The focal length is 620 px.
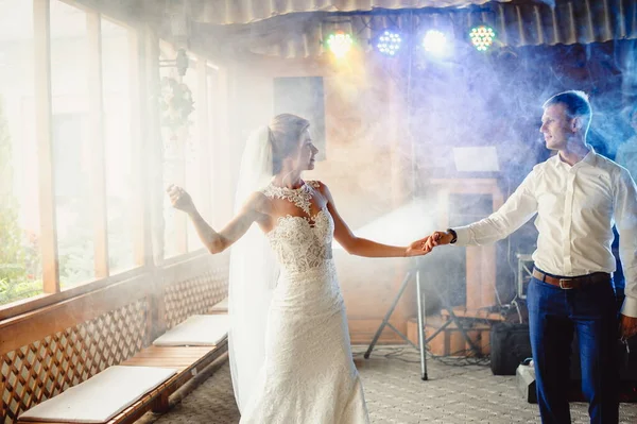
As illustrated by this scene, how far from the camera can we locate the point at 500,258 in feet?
22.4

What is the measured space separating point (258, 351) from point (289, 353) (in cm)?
65

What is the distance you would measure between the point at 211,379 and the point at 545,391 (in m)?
3.39

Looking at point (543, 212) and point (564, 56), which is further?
point (564, 56)

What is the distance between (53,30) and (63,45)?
0.49 m

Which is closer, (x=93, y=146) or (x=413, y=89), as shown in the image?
(x=93, y=146)

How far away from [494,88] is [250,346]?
5.08 meters

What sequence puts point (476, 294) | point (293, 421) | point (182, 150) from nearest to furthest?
point (293, 421), point (182, 150), point (476, 294)

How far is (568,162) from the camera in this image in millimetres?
3408

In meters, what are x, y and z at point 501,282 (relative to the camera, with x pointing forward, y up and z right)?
(6.81, -0.77, 2.02)

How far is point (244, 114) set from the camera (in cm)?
739

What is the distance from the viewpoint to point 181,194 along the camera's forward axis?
2775 millimetres

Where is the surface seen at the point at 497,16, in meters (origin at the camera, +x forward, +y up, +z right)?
(6.46, 2.05, 1.87)

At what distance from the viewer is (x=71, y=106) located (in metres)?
8.59

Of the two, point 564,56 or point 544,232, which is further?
point 564,56

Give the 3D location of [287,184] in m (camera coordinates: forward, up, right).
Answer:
(3.43, 0.15, -0.17)

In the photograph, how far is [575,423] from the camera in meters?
4.56

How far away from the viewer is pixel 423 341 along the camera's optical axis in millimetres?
5883

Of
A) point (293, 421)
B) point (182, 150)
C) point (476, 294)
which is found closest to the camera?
point (293, 421)

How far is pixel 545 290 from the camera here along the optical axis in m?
3.34

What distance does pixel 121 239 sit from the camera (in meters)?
7.50

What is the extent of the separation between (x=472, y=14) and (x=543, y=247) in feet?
12.4

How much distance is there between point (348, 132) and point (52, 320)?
4.21 m
